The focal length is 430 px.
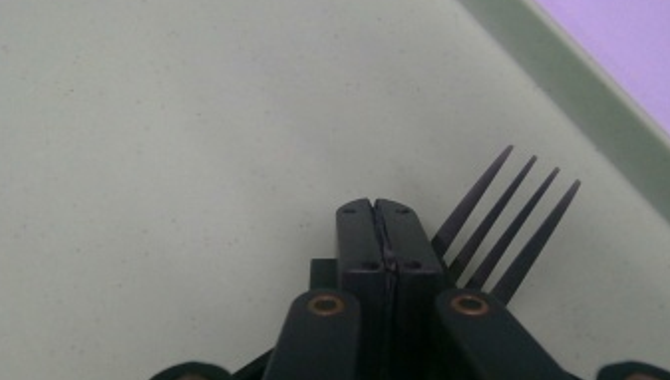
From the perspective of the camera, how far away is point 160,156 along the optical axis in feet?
0.402

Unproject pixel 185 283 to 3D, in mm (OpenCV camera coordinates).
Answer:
(-39, 25, 112)

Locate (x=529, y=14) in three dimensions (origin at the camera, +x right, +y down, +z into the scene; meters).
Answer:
(0.054, -0.048, 0.120)

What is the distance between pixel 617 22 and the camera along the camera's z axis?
13.6 cm

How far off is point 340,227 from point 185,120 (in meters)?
0.064

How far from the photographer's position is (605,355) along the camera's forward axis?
0.342 feet

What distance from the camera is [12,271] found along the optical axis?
0.114 m

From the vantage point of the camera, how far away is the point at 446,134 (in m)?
0.122

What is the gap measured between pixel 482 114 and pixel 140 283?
10.4 cm

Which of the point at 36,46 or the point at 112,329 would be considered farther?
the point at 36,46

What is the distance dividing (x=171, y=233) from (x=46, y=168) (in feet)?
0.139

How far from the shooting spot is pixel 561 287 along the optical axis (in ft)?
0.358

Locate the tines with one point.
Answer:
(496, 217)

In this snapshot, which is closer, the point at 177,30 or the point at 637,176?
the point at 637,176

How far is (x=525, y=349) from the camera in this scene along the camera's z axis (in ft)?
0.189

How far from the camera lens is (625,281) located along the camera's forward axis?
0.358ft

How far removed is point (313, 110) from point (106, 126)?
60 millimetres
